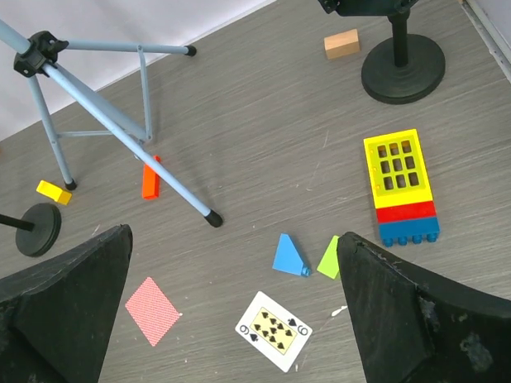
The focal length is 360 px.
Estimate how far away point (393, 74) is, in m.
0.496
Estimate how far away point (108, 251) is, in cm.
12.3
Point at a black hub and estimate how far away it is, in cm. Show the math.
Location: (34, 241)
Edges: (29, 255), (48, 204)
Apparent span = sqrt((48 - 29)**2 + (255 - 204)**2) = 54 px
Actual span ~ 10.5 cm
Depth = focal length * actual span / apparent span = 360 * 10.5 / 54 = 70.0 cm
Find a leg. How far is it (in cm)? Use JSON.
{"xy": [214, 218], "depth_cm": 53.8}
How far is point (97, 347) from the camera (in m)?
0.115
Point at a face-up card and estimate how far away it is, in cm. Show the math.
Location: (269, 327)
Edges: (245, 311), (299, 351)
Apparent span = sqrt((299 - 245)**2 + (351 - 311)**2) = 67 px
Actual span ~ 8.7 cm
Depth = focal length * actual span / apparent span = 360 * 8.7 / 67 = 46.7 cm
